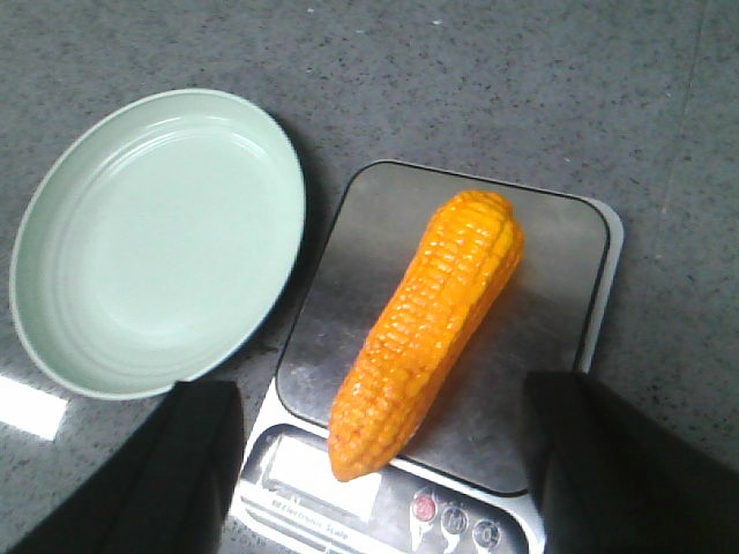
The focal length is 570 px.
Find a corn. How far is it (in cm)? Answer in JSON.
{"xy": [465, 260], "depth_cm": 24.3}
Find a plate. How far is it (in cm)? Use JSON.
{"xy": [157, 241], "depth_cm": 38.1}
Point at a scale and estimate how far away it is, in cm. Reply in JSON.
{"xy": [453, 495], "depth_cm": 26.4}
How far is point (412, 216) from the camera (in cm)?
30.1
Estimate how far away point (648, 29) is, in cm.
34.5
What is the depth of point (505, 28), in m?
0.374
